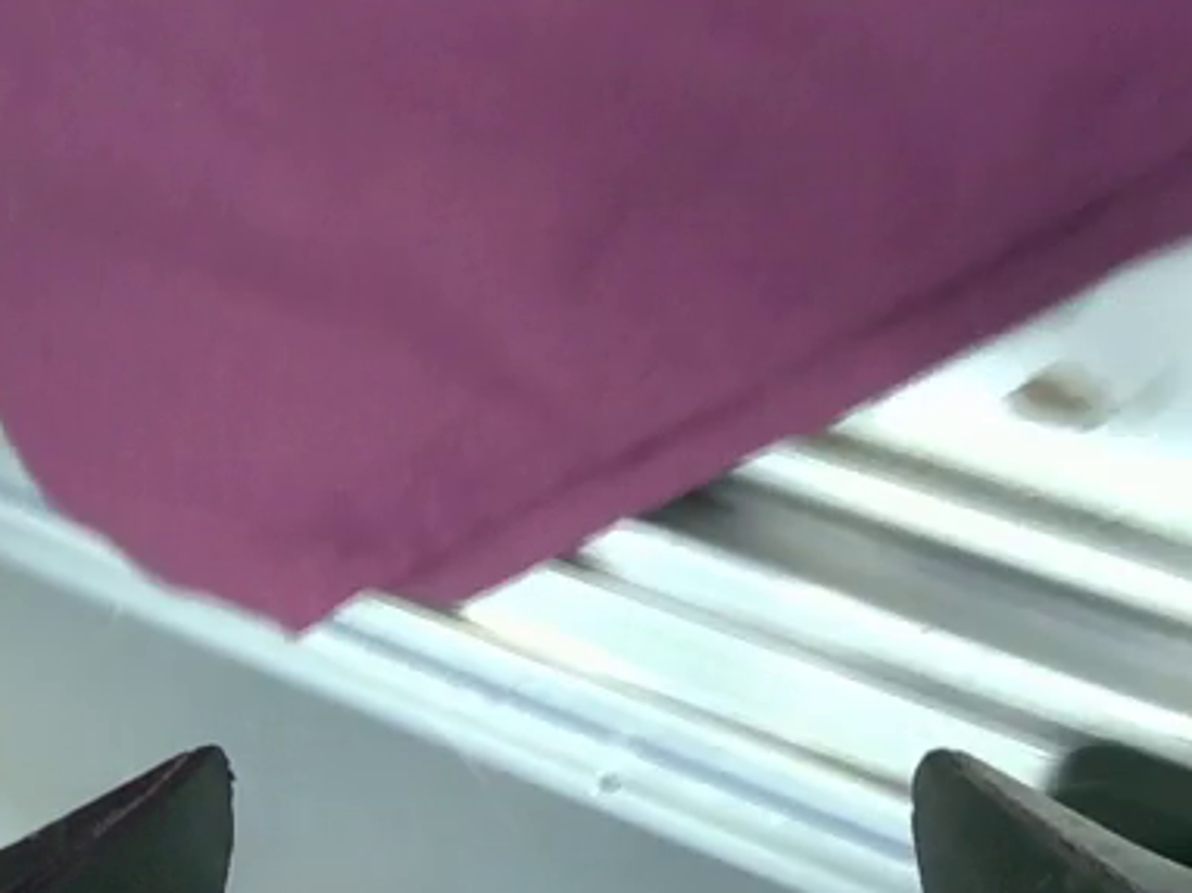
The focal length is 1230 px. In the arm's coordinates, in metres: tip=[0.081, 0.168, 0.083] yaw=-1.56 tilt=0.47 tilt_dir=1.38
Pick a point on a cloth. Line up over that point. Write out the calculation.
Cloth: pixel (376, 226)
Spot straight below the gripper: (786, 445)
Offset right in the picture: about -0.075 m
Offset up in the picture: about 0.021 m
Picture right, in the arm's axes = (cos(yaw), sin(yaw)) = (cos(-1.56), sin(-1.56)) = (0.011, -1.000)
Picture up, in the arm's axes = (-sin(yaw), cos(yaw)) = (1.000, 0.011)
Move = offset right * picture right + offset up * picture up = -0.075 * (0.011, -1.000) + 0.021 * (1.000, 0.011) = (0.020, 0.075) m
Target = tip + move = (0.081, 0.168) + (0.020, 0.075) = (0.101, 0.243) m
Distance to move = sqrt(0.020^2 + 0.075^2) = 0.078 m
Lined up before the move (within 0.02 m)? 0.078 >= 0.02, so no
